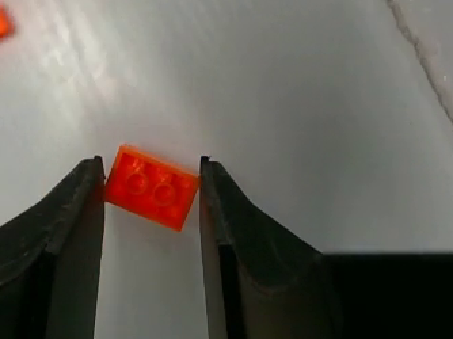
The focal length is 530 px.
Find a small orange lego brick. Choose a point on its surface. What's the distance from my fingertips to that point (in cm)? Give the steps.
Where the fingertips would meet: pixel (151, 175), depth ≈ 14.9 cm
Small orange lego brick: pixel (148, 186), depth ≈ 15.2 cm
Forward = object depth − fingertip depth = 15.2 − 14.9 = 0.3 cm
Right of the fingertips ≈ -0.1 cm
Down from the fingertips ≈ 0.4 cm
Total distance = √(forward² + right² + down²) = √(0.3² + (-0.1)² + 0.4²) = 0.5 cm
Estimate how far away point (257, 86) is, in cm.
16.9
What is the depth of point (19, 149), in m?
0.170
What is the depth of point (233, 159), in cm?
17.0
